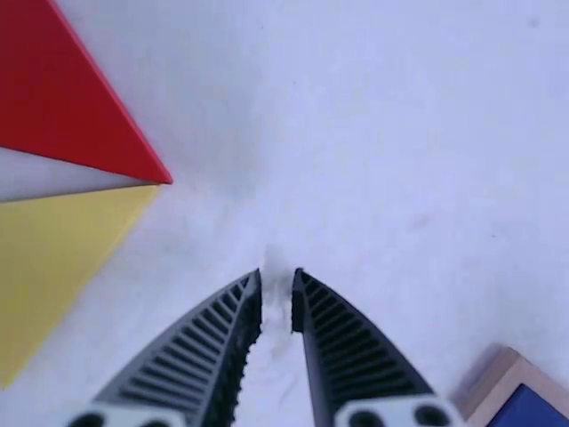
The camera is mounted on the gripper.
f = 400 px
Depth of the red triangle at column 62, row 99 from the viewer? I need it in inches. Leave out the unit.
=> 5.6
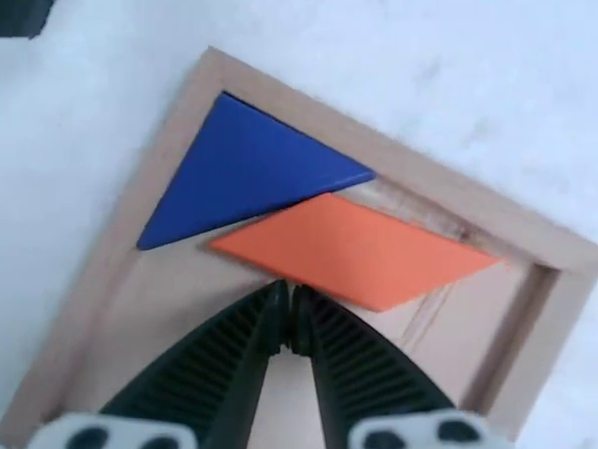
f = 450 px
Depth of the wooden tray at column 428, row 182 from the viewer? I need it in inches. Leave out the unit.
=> 4.7
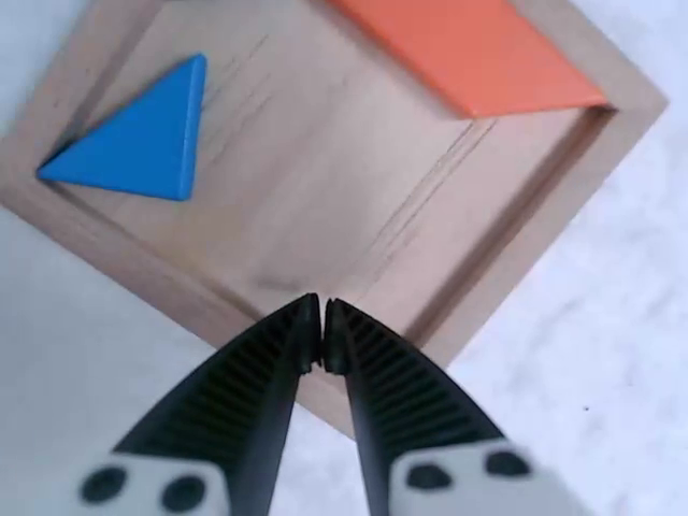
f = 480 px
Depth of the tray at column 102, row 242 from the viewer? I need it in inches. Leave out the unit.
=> 4.7
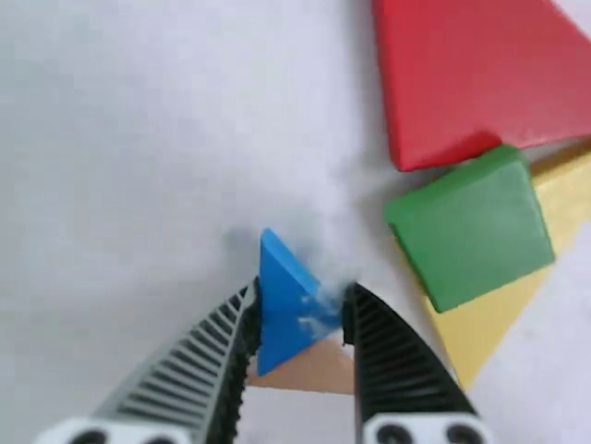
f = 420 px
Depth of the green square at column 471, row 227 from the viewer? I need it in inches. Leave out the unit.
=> 4.2
